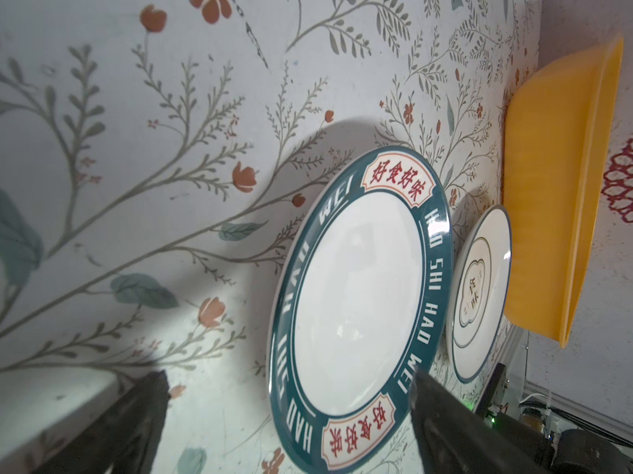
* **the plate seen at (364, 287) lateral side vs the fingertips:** Right
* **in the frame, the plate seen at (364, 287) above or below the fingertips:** Above
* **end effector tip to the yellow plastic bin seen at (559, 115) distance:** 35.8 cm
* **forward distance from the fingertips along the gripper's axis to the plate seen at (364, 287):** 7.9 cm
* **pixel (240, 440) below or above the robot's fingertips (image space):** Below
